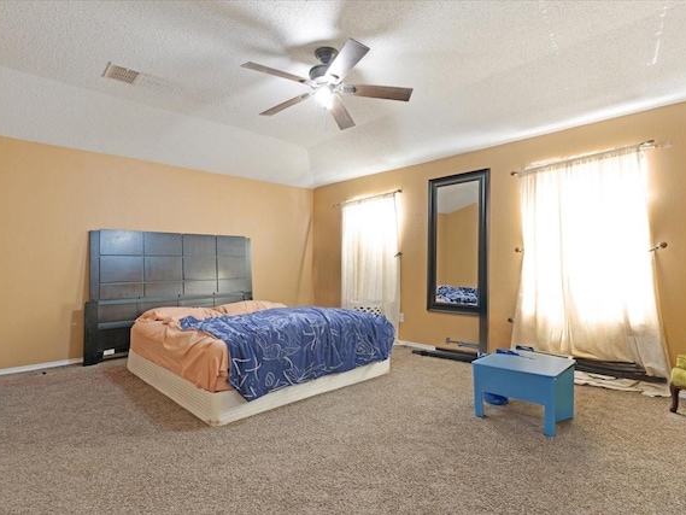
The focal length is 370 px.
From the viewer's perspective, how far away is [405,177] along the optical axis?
17.9ft

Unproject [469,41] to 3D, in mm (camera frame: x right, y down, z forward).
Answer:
(986, -1685, 2944)

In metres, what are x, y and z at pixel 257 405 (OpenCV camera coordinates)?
(-0.66, 1.14, 2.88)

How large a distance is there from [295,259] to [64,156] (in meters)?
3.52

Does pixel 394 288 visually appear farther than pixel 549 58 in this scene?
Yes

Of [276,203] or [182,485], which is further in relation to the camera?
[276,203]

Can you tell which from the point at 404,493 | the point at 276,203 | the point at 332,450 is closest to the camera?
the point at 404,493

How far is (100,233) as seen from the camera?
4.42 metres

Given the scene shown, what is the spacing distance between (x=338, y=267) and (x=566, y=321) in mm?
3449

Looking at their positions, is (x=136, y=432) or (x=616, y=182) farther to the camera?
(x=616, y=182)

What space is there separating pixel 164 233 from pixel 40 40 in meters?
2.50

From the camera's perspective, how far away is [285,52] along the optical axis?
3.08 meters

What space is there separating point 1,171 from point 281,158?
10.7 ft

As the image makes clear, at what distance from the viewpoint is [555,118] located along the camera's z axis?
3884 mm

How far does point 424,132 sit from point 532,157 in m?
1.24

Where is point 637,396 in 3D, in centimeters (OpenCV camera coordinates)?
(247, 116, 319)

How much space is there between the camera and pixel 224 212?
5.64 m

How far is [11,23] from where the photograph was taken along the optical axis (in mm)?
2663

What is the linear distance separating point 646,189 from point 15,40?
5.46 meters

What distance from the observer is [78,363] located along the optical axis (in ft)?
14.1

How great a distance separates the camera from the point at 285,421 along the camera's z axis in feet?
8.97

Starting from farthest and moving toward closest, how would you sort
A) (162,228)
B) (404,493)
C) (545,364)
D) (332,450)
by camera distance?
1. (162,228)
2. (545,364)
3. (332,450)
4. (404,493)

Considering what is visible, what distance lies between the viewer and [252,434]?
98.9 inches
